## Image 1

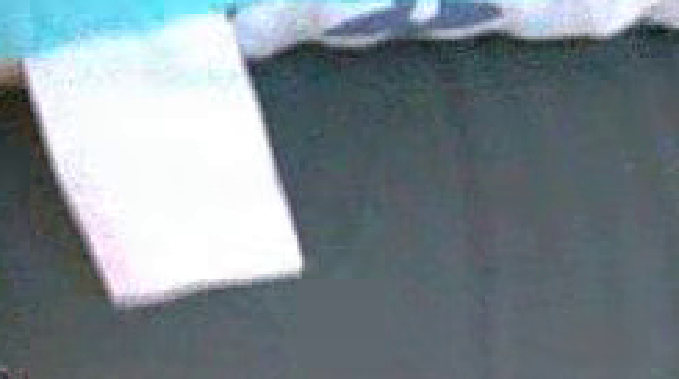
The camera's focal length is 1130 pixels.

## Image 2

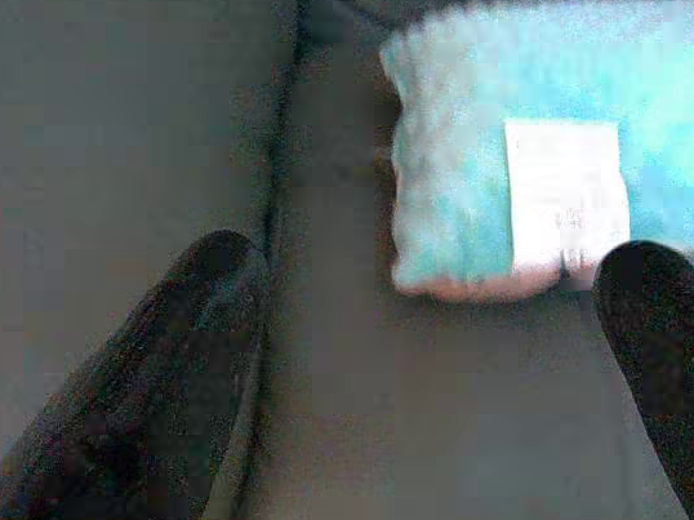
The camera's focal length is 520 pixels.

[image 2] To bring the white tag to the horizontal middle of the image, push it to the left.
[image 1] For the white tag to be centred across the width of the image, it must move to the right.
